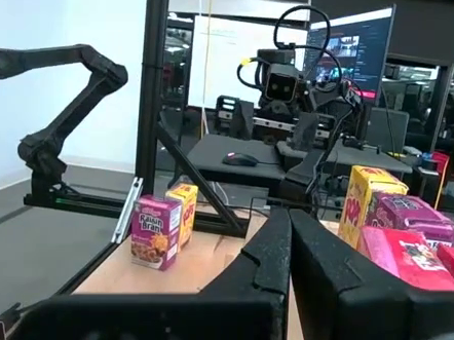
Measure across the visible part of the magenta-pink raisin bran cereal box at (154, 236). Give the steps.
Physical span ≈ 13.0 cm
Endpoints: (152, 268), (157, 198)
Span in pixels = √((157 - 152)² + (268 - 198)²) = 70 px
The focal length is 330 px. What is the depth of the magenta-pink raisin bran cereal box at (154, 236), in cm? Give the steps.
Distance = focal length · physical span / span in pixels = 330 · 13.0 / 70 = 61.3 cm
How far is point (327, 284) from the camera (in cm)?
6.5
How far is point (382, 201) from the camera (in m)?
0.28
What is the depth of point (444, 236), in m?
0.24
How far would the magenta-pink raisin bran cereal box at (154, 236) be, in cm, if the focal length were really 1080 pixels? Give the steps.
Distance = focal length · physical span / span in pixels = 1080 · 13.0 / 70 = 200.6 cm
